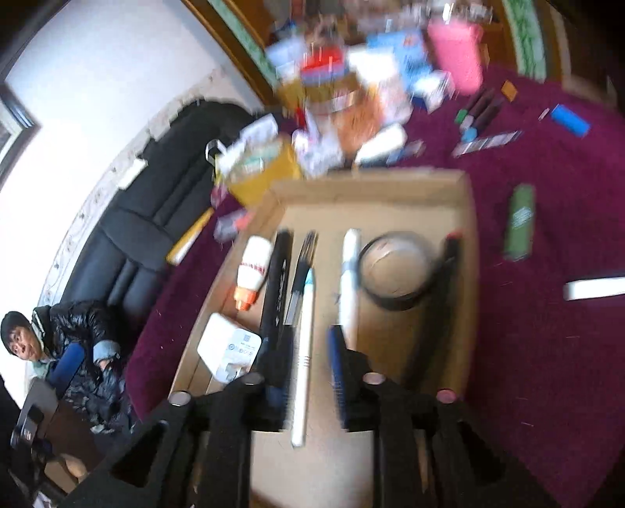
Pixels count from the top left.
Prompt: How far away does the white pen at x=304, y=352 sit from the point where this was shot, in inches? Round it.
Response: about 7in

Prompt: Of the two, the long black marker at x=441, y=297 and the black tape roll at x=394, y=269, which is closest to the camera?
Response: the long black marker

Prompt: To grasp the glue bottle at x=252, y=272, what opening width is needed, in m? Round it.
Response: about 0.03m

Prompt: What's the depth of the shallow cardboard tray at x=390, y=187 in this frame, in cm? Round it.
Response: about 19cm

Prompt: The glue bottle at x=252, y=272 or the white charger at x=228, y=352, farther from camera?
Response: the glue bottle

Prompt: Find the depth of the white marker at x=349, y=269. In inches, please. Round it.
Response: about 7in

